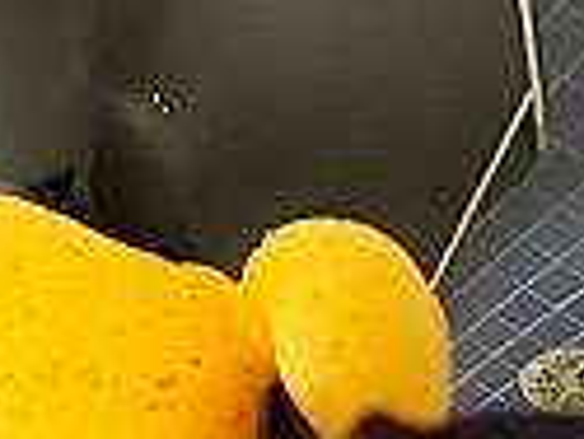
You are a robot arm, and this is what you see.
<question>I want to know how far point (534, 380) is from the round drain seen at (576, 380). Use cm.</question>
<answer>5 cm</answer>
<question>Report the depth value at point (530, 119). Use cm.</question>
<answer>20 cm</answer>
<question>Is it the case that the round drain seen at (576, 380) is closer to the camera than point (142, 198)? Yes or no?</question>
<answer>No</answer>
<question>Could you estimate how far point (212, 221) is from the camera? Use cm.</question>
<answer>24 cm</answer>
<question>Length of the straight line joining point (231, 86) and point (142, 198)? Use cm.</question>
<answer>8 cm</answer>
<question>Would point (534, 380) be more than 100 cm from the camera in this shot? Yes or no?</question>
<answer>No</answer>
